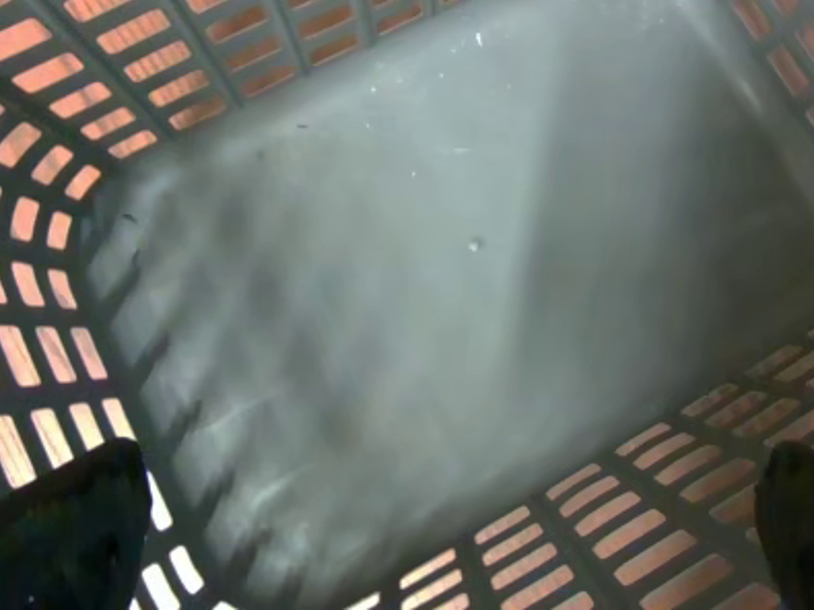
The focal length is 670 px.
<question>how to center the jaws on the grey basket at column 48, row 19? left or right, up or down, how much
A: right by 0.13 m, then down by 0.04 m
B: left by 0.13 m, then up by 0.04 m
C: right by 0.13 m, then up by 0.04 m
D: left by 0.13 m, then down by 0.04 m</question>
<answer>B</answer>
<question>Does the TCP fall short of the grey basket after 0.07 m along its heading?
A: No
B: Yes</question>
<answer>B</answer>
